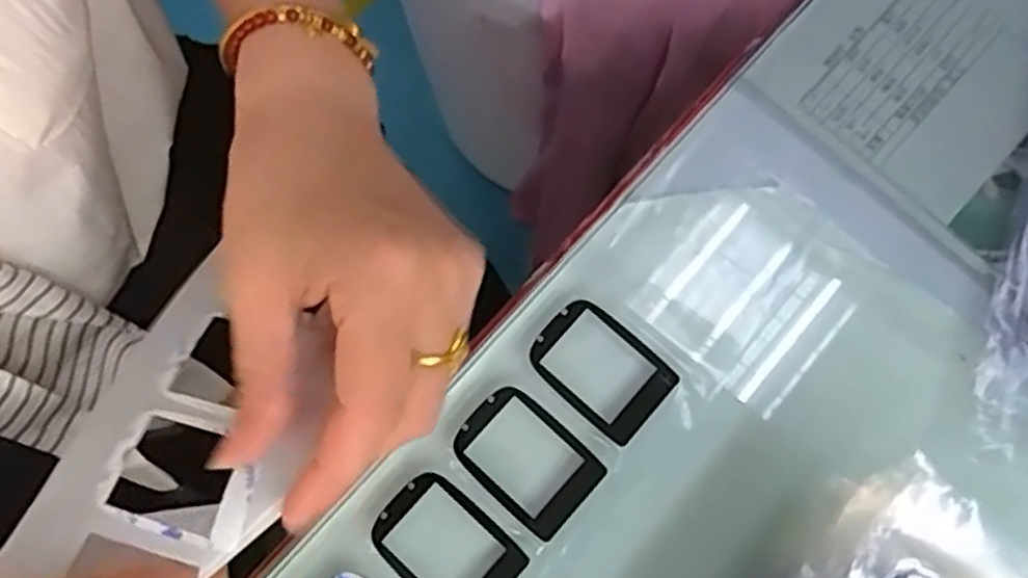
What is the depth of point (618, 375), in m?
0.298
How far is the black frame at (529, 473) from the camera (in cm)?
29.0
